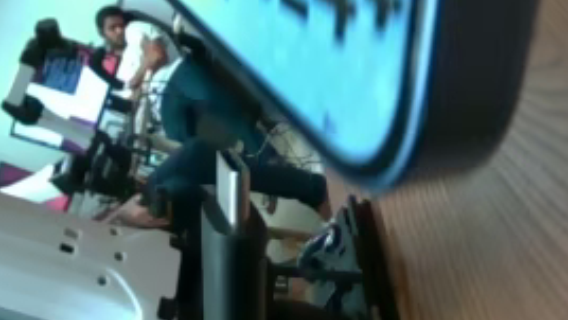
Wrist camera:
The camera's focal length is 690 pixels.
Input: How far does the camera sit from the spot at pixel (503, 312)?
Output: Roughly 389 millimeters from the viewpoint.
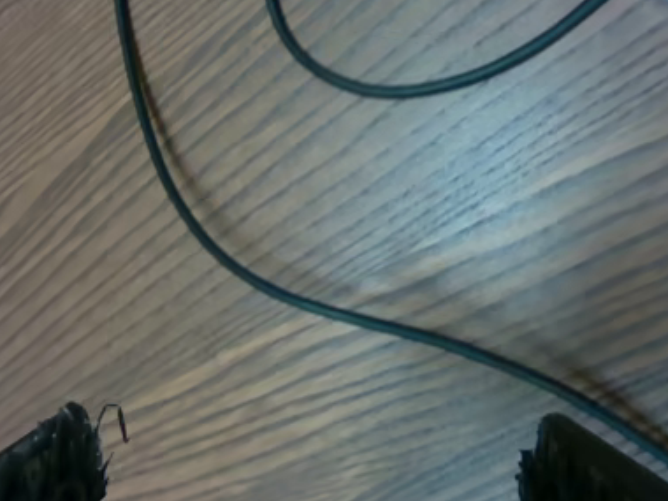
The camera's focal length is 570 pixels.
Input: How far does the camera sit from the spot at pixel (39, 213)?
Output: Roughly 276 millimeters from the viewpoint.
